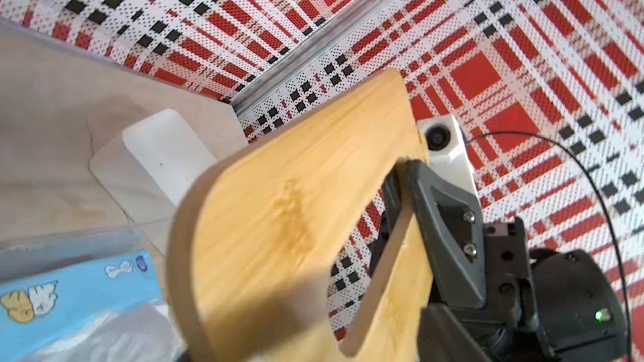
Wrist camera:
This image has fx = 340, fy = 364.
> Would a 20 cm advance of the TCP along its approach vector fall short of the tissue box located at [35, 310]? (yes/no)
no
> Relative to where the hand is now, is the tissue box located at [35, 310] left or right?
left
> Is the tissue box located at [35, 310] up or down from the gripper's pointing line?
down
